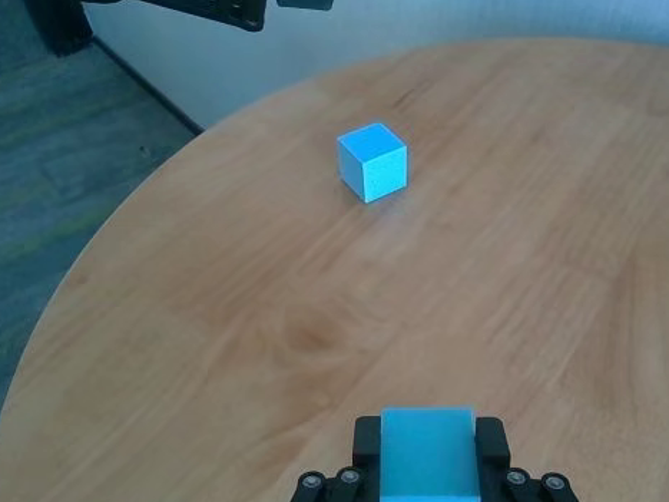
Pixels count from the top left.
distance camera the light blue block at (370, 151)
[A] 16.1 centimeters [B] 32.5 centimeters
[B]

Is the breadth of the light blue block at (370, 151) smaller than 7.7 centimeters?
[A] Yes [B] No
[A]

